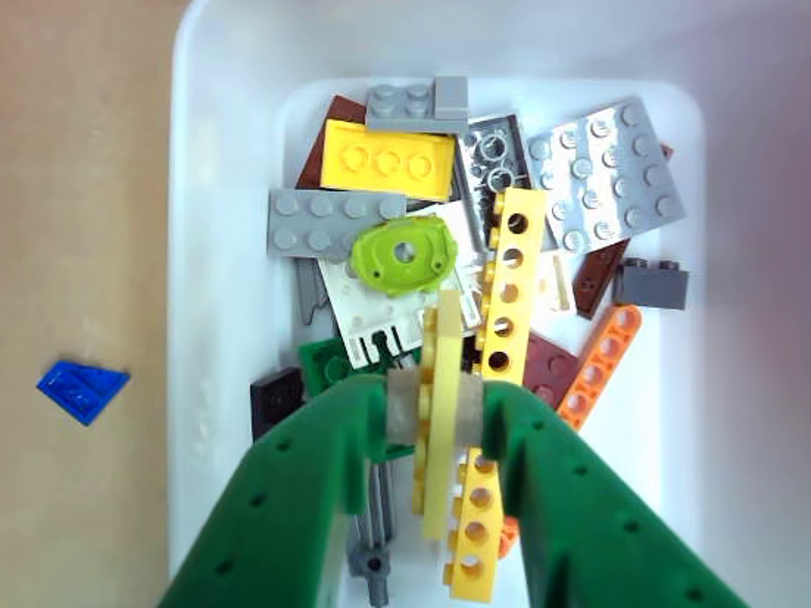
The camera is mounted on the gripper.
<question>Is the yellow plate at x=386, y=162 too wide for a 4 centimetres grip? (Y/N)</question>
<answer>N</answer>
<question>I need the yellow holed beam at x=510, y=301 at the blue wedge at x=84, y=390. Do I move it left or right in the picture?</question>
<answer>left</answer>
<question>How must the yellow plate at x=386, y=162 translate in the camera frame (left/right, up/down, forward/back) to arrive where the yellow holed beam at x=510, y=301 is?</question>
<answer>right: 4.7 centimetres, then down: 5.5 centimetres, then back: 0.9 centimetres</answer>
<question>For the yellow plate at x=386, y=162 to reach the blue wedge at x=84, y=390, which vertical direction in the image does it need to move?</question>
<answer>down</answer>
